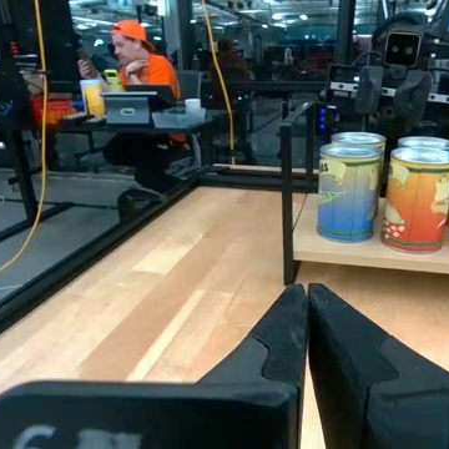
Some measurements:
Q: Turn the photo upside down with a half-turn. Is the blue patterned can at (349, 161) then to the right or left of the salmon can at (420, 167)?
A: Right.
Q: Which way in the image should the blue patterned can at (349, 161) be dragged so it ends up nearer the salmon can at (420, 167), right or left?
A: Right.
